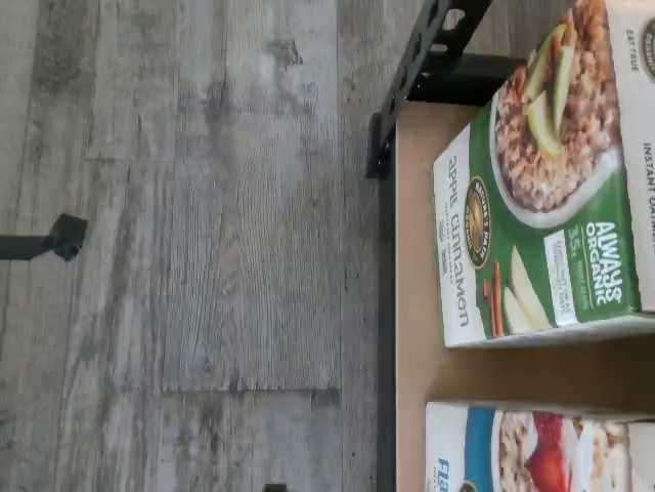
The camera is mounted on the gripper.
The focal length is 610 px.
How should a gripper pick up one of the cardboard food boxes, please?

Please grip it gently by its opposite sides, so that the thin cardboard isn't crushed.

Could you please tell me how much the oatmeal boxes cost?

I'm afraid the photo doesn't show their price, so I can't tell.

Please tell me the depth of pixel <405, 424> as seen from the camera. (in mm)

392mm

How far would I have to move to get from pixel <383, 328> to the green box at <543, 195> in a straight line in mm?

213mm

Depth reading at the green box at <543, 195> in mm?

260mm

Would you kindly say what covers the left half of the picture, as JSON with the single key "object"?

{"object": "wood-look plank floor"}

How far is the floor at <204, 235> from me, looking through this camera in mm?

482mm

